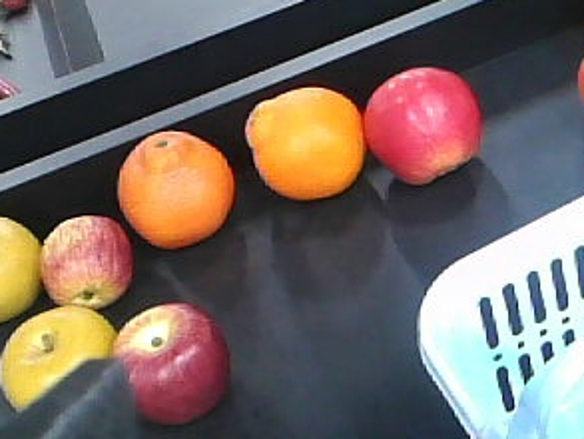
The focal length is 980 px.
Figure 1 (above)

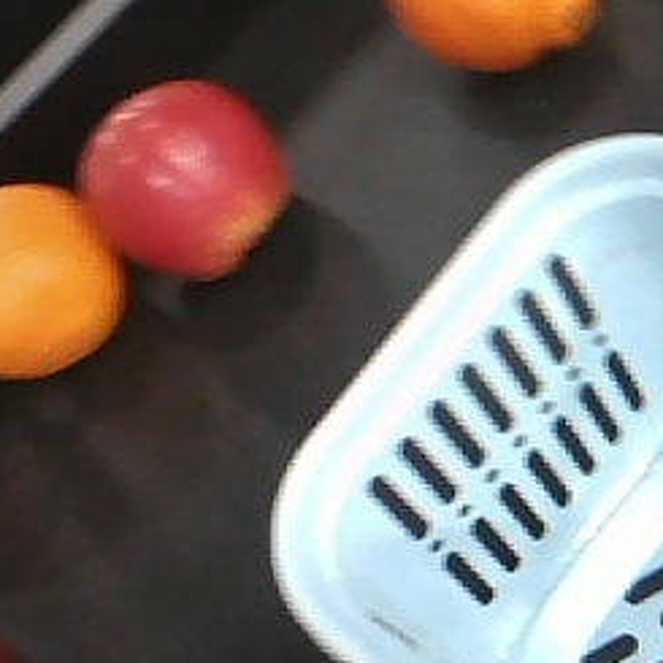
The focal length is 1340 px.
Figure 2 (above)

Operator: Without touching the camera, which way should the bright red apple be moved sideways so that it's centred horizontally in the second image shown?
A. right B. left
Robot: A. right
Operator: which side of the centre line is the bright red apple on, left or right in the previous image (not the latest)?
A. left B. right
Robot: B. right
